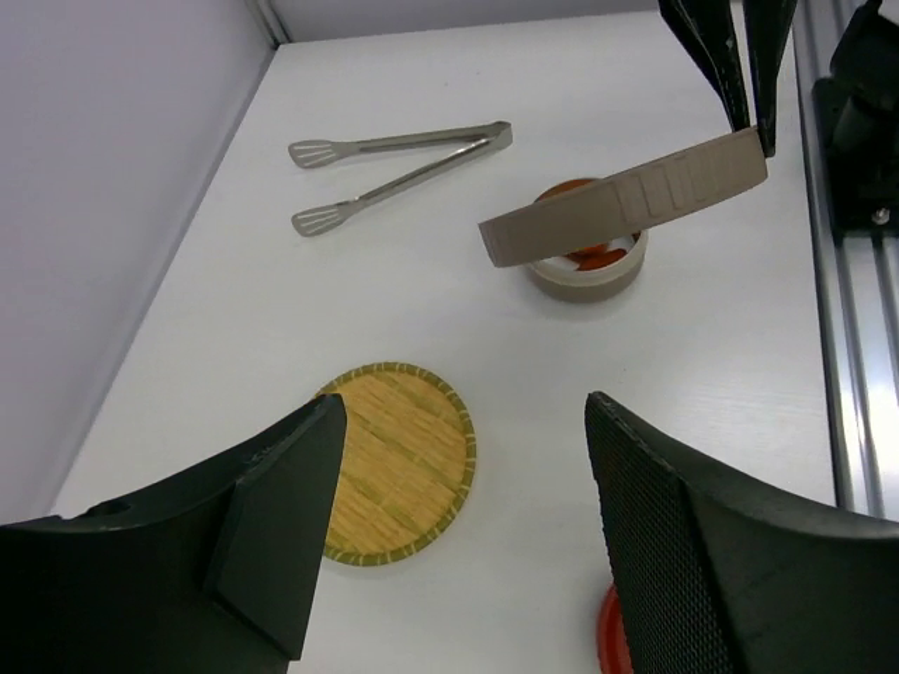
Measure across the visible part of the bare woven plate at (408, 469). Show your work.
True size ≈ 17.1 cm
Opposite edges: (396, 362), (401, 557)
Size in pixels = √((401 − 396)² + (557 − 362)²) = 195 px
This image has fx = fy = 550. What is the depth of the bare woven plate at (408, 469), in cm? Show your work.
Distance from the camera = focal length × true size ÷ size in pixels = 550 × 17.1 ÷ 195 = 48.2 cm
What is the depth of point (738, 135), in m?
0.187
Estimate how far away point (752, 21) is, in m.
0.180
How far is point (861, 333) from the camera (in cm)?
45.1
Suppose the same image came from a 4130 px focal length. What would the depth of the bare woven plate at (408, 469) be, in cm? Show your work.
Distance from the camera = focal length × true size ÷ size in pixels = 4130 × 17.1 ÷ 195 = 362.2 cm
